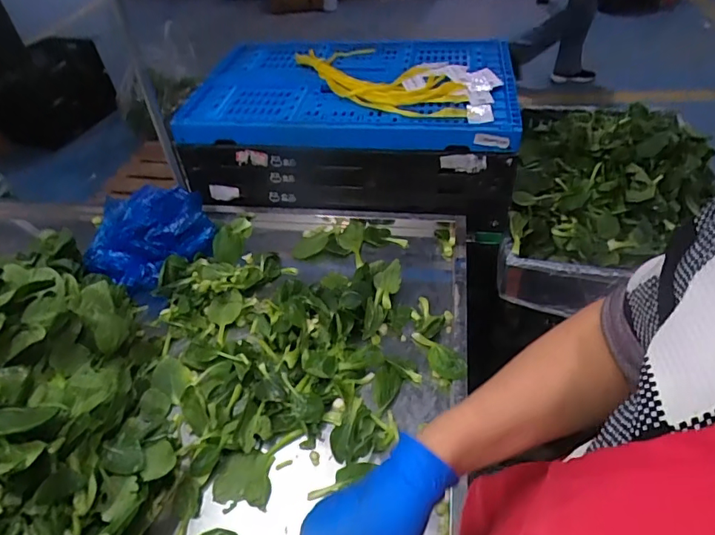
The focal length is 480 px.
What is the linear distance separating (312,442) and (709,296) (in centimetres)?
47.3

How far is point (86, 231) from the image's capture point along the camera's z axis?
97.3 centimetres

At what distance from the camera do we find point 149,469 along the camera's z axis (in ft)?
1.641

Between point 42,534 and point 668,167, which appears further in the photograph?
point 668,167

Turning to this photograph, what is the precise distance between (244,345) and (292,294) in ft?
0.400

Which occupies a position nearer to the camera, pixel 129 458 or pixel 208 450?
pixel 129 458

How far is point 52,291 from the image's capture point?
589mm

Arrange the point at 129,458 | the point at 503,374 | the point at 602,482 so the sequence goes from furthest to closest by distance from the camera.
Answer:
1. the point at 129,458
2. the point at 503,374
3. the point at 602,482

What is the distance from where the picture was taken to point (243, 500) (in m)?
0.545

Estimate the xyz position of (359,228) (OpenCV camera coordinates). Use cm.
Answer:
(0.3, -6.7, 82.9)

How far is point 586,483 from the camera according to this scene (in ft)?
0.744

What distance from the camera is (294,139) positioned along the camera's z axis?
78.2 cm

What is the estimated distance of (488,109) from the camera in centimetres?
73.9

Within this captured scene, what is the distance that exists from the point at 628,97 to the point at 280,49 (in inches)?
67.70

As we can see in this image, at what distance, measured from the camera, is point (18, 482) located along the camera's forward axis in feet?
1.352

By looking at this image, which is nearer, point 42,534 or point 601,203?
point 42,534

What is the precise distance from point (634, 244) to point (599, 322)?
47.4cm

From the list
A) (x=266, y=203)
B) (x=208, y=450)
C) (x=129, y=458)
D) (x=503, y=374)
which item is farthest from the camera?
(x=266, y=203)

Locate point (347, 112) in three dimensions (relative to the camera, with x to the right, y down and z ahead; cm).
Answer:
(-1.7, -26.0, 80.4)

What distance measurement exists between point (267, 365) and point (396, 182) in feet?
1.206

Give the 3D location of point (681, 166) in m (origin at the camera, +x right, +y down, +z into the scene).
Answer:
(0.552, -0.172, 0.821)

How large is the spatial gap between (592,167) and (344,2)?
2156mm

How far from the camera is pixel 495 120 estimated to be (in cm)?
72.6
